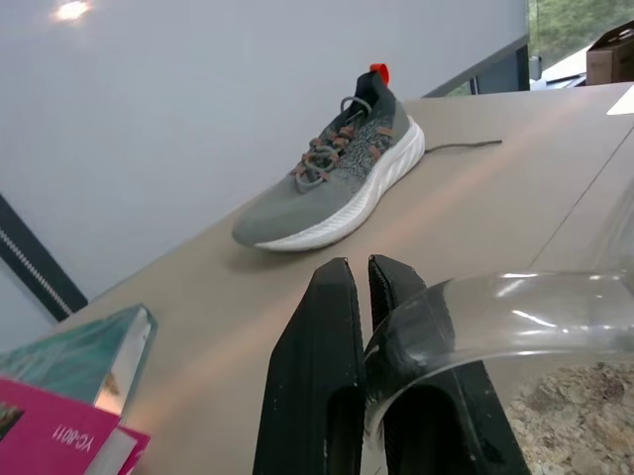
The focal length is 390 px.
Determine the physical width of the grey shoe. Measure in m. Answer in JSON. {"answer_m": 0.096}
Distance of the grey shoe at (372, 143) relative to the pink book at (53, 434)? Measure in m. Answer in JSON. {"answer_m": 0.347}
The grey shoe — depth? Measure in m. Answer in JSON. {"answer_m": 0.406}
